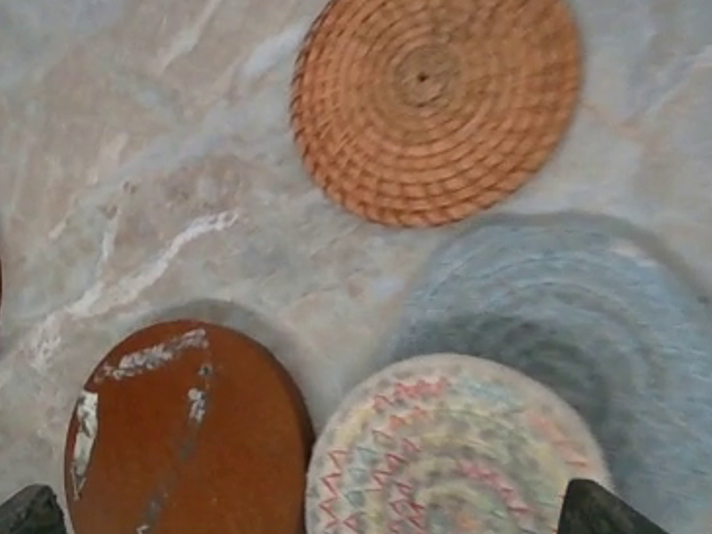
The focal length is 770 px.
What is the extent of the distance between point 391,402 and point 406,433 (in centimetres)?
1.1

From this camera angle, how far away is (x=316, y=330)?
11.15 inches

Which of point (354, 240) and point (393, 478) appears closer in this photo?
point (393, 478)

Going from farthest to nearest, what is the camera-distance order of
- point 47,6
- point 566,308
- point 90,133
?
1. point 47,6
2. point 90,133
3. point 566,308

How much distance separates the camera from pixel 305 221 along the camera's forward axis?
0.293 meters

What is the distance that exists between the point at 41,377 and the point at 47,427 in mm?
23

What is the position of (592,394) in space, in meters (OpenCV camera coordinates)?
(0.071, 0.039, 0.238)

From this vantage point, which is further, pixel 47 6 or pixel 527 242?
pixel 47 6

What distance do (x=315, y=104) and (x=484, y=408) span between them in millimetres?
132

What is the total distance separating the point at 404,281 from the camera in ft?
0.895

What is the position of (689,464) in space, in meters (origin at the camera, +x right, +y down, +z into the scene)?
(0.094, 0.056, 0.225)

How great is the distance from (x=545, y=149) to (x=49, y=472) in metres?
0.240

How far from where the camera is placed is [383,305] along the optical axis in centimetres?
27.5

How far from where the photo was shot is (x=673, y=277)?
0.236 m

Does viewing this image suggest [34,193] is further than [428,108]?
Yes

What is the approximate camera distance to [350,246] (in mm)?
284

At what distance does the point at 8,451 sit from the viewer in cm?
33.1

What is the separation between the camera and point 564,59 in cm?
26.0

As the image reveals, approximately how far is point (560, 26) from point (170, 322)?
17.8 cm

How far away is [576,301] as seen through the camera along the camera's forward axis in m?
0.245

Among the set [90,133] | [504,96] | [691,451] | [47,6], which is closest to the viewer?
[691,451]

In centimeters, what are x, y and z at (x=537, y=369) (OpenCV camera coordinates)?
(5.7, 3.2, 24.6)
